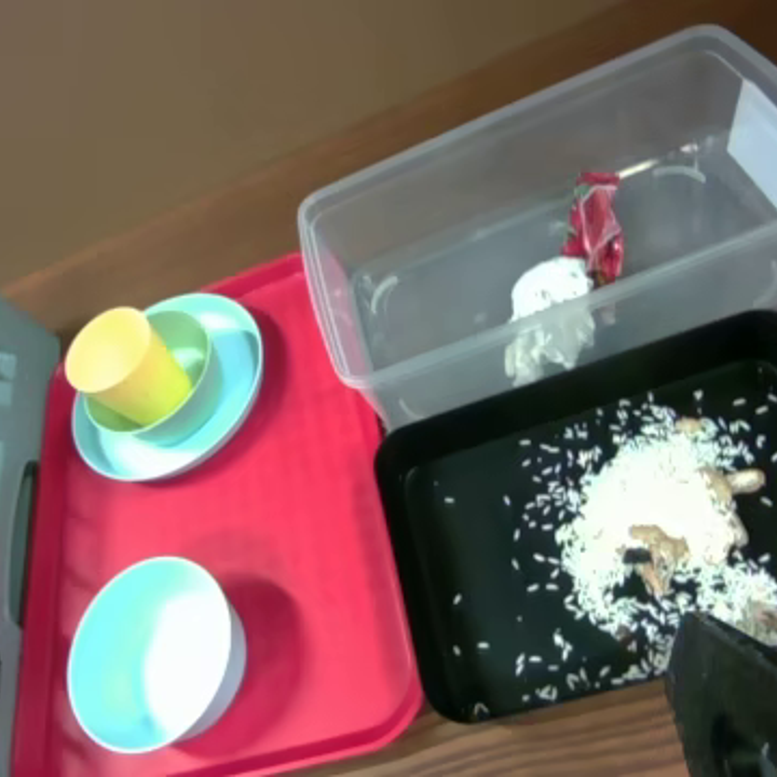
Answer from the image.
Lining up the fingers on the light blue bowl located at (x=158, y=648) means moving them 4.8 in to the left and 11.7 in down.
The gap from the gripper tips to the red serving tray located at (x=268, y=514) is around 16.7 in.
Relative to the end effector, the cup located at (x=126, y=374) falls on the left.
From the lens, the cup located at (x=126, y=374) is about 20.2 in away.
In the pointing direction, the distance still to close between the jaws and the light blue bowl located at (x=158, y=648) is 11.5 in.
